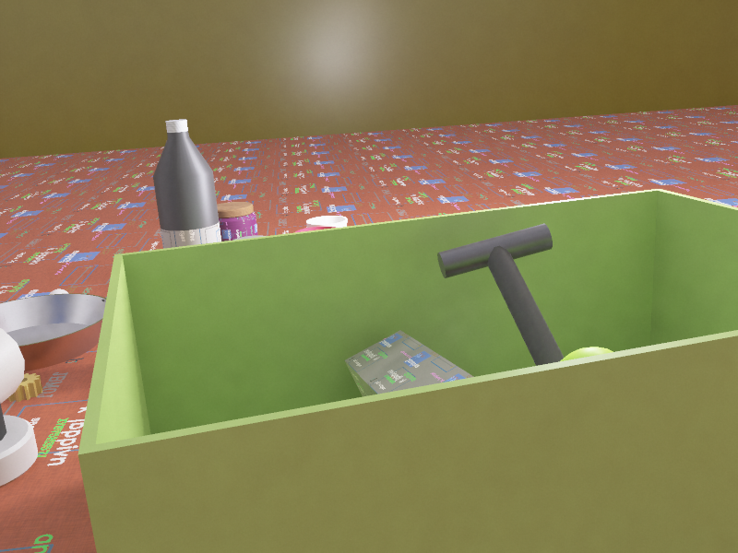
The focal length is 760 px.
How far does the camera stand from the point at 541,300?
85.6 centimetres

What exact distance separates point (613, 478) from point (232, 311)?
0.433m

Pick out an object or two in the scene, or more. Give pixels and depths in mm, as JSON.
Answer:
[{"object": "gear", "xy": [28, 388], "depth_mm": 946}]

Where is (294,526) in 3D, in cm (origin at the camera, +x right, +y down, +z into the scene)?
(-3.9, 13.0, 39.3)

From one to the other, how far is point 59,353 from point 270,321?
0.426 m

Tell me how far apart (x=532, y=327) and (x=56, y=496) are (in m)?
0.479

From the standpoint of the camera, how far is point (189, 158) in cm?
110.0

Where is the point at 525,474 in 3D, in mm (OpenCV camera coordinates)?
(88, 111, 425)

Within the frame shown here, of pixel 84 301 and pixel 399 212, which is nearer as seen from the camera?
pixel 84 301

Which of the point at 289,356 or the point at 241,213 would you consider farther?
the point at 241,213

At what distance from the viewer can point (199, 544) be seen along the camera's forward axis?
38.1 cm

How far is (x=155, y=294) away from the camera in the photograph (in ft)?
2.414

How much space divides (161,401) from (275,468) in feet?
1.373

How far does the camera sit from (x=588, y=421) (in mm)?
427

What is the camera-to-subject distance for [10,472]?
750mm

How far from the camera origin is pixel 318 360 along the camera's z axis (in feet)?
2.628

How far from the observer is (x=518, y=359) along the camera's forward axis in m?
0.868

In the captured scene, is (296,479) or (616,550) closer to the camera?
(296,479)
